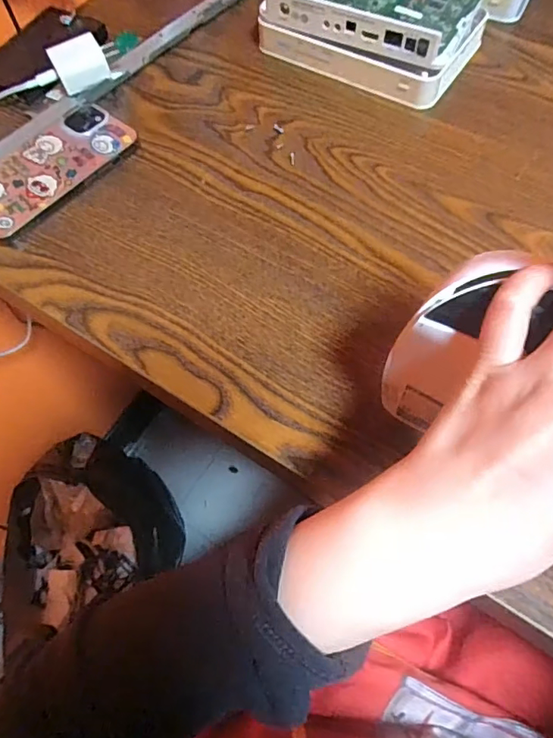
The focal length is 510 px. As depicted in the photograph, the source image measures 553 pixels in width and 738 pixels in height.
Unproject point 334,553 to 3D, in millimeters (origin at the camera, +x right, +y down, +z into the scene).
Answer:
(21, 68, 188)

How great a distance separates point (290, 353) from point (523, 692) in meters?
0.332

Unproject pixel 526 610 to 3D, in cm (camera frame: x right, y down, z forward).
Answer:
(13.0, 12.5, 26.4)

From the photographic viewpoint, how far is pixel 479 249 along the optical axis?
0.365 m

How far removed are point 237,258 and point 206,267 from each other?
2.3cm

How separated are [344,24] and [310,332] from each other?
275 mm

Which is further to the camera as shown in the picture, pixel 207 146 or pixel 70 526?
pixel 70 526

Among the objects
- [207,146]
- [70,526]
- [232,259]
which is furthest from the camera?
[70,526]

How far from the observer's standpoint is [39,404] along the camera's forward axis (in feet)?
2.500

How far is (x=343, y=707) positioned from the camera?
37.9 centimetres

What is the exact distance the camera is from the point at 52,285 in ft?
1.185

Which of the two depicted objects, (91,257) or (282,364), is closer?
(282,364)

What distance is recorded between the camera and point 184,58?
1.521 ft

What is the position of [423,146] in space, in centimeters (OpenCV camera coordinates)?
(11.9, -17.9, 41.0)

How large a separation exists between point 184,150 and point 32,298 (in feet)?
0.566

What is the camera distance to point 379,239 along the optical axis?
0.371 meters

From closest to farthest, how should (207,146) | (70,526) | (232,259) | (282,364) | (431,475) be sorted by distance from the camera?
(431,475) → (282,364) → (232,259) → (207,146) → (70,526)

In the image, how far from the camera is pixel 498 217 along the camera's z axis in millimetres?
377

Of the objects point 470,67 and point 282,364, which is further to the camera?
point 470,67

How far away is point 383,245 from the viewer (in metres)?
0.369

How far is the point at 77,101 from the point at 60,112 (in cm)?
1.7

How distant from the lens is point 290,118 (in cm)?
42.4

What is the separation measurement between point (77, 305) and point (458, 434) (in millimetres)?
270
